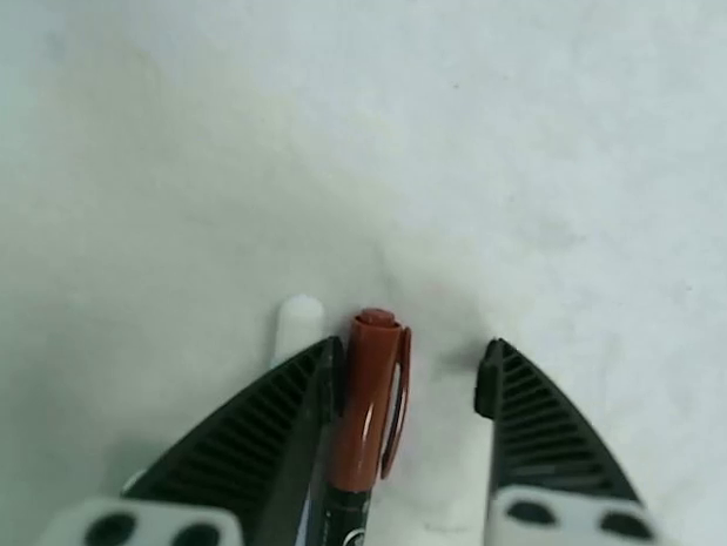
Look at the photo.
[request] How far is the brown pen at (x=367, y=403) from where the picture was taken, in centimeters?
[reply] 12.8
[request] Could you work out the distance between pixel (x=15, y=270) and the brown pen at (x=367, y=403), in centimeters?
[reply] 10.9
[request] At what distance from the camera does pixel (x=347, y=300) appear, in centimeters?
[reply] 14.8
